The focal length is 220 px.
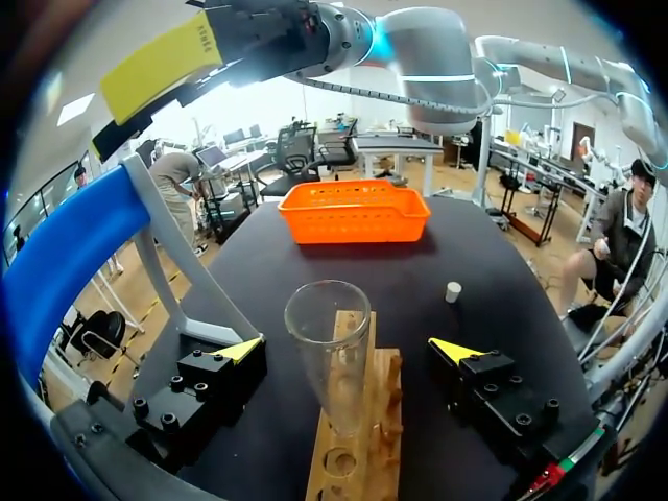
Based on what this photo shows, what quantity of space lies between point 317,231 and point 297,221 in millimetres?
43

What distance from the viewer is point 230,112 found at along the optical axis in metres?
4.00

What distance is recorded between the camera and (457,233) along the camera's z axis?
45.5 centimetres

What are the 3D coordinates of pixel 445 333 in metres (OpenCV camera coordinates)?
(0.135, 0.098, 0.265)

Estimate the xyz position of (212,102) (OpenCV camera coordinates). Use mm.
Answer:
(-3148, -3778, 3568)

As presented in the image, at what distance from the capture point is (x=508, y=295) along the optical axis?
29.6 centimetres

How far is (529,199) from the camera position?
263.2 centimetres

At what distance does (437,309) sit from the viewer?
0.30 m

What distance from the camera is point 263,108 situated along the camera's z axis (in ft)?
13.22

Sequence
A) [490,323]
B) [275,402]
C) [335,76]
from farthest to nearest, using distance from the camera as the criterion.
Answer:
1. [335,76]
2. [490,323]
3. [275,402]

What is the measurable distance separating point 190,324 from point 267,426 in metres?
0.20

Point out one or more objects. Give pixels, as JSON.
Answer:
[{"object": "clear test tube", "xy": [335, 354]}]

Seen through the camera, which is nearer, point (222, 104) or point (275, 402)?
point (275, 402)

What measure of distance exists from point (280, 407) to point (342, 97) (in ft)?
17.19

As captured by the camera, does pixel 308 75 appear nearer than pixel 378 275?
Yes

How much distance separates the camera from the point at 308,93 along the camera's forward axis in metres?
3.83

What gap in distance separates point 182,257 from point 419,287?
1.065 feet

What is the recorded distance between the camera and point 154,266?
0.20 metres
